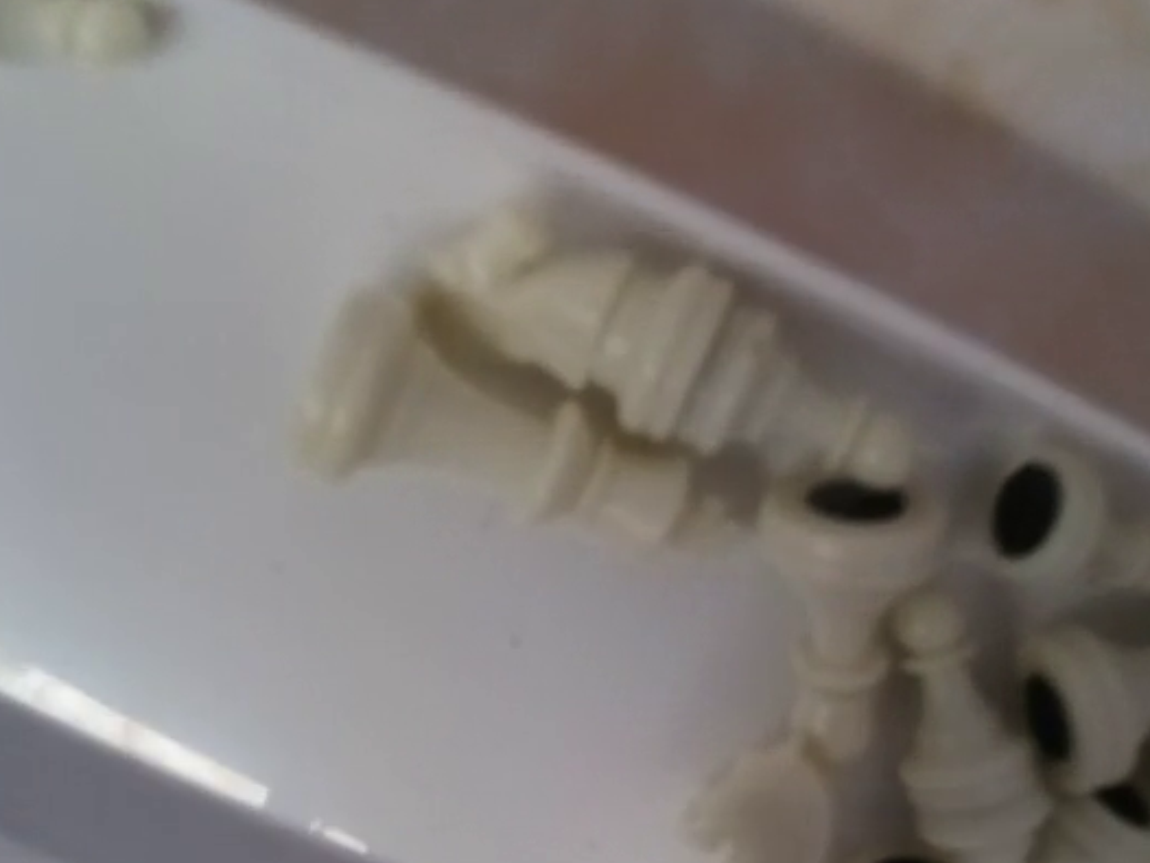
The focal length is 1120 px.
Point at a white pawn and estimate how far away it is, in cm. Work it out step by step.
Position in the image: (971, 783)
Endpoints: (915, 803), (1031, 757)
Size in pixels = sqrt((1031 - 915)^2 + (803 - 757)^2) = 125 px
Actual size: about 1.4 cm
Distance from the camera = focal length * actual size / size in pixels = 1120 * 1.4 / 125 = 12.5 cm
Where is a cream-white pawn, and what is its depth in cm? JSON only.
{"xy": [851, 542], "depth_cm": 10.7}
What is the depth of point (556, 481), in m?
0.106
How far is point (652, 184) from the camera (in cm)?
11.3
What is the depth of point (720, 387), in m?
0.106
